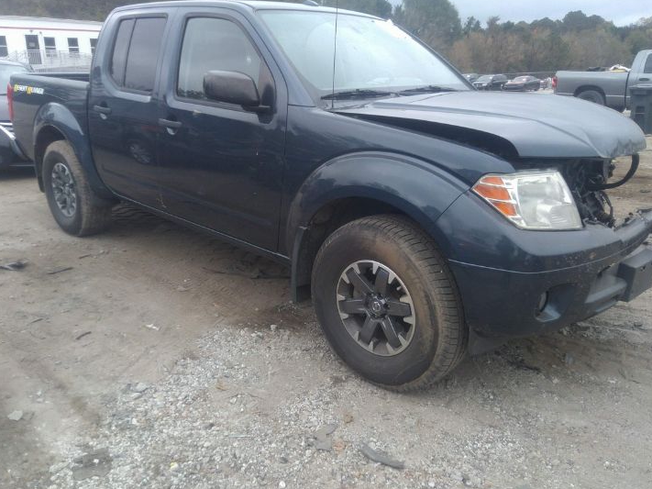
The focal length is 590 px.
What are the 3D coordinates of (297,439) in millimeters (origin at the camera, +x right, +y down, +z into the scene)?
(-132, 901, 2708)

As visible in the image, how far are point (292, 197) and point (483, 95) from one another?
1321mm

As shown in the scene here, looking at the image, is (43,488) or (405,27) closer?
(43,488)

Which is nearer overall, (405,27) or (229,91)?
(229,91)

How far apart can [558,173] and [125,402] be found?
2.38 metres

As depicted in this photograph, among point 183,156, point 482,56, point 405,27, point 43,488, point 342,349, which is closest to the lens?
point 43,488

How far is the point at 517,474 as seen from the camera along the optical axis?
2500 mm

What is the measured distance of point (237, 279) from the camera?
457 centimetres

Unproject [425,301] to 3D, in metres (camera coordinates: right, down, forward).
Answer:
(0.46, 0.26, 2.69)

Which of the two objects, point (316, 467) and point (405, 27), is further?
point (405, 27)

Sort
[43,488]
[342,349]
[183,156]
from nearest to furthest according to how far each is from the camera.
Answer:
1. [43,488]
2. [342,349]
3. [183,156]

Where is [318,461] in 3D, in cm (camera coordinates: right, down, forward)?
(-3, 95, 258)

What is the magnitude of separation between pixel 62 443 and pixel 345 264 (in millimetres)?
1571

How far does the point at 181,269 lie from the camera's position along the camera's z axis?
4805 millimetres

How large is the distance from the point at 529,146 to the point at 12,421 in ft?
8.99

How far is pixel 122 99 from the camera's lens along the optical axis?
432 cm

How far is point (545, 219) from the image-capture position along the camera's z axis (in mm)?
2527

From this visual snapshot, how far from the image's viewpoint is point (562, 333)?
3609 millimetres

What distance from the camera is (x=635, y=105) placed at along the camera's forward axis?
1202 centimetres

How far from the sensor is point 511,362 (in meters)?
3.34

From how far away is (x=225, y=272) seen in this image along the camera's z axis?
4721mm

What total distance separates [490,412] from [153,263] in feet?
10.2

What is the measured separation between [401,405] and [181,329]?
156cm
